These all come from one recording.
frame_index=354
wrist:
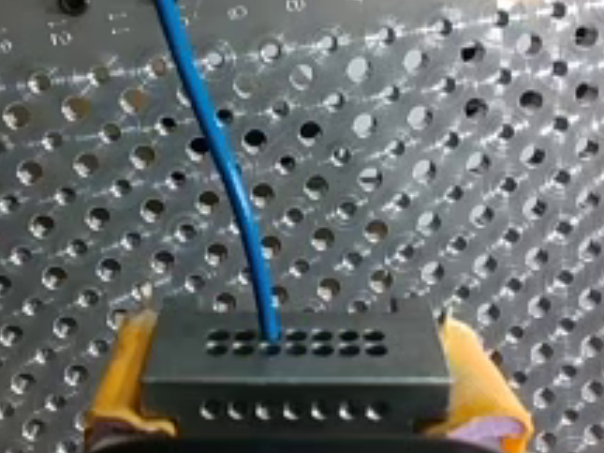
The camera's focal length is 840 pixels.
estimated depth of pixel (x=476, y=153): 12.2 inches
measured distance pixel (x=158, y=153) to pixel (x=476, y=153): 4.5 inches
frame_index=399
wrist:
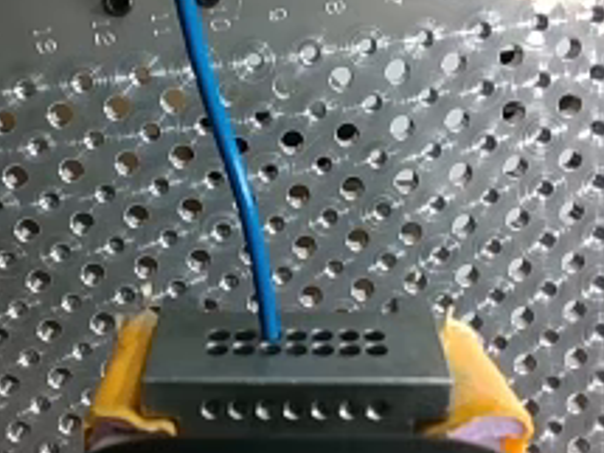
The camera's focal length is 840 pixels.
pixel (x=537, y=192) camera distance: 12.5 inches
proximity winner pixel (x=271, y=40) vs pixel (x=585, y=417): pixel (x=271, y=40)
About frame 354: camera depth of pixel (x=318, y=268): 12.5 inches
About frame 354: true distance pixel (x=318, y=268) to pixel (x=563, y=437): 5.0 inches
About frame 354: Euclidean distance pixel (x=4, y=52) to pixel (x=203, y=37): 2.6 inches
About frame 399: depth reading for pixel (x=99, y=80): 11.6 inches
